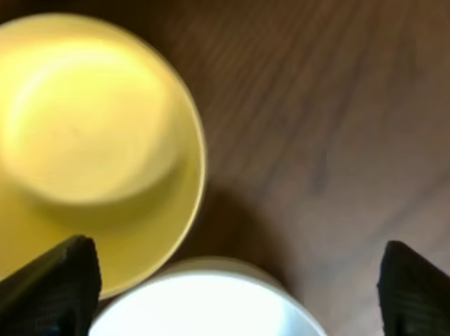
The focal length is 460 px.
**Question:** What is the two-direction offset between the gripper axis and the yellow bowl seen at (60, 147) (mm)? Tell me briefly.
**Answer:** It's 88mm left and 42mm down.

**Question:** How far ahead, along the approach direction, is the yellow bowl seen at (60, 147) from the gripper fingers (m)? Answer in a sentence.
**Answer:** The yellow bowl seen at (60, 147) lies ahead of the gripper tips, along the gripper axis, by 0.129m.

